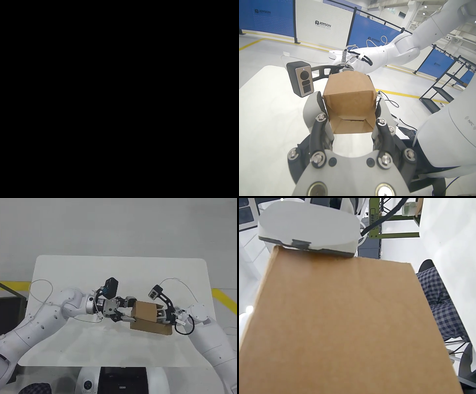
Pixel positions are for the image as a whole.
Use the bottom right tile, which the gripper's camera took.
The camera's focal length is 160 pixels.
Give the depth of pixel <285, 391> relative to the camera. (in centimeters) 5.2 centimeters
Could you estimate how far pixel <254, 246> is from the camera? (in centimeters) 421.5 centimeters
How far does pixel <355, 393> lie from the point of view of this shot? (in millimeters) 56 millimeters
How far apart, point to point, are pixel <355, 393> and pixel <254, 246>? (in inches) 208.1 inches
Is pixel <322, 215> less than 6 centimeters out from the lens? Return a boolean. False
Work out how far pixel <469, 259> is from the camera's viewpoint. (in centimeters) 28.9 centimeters
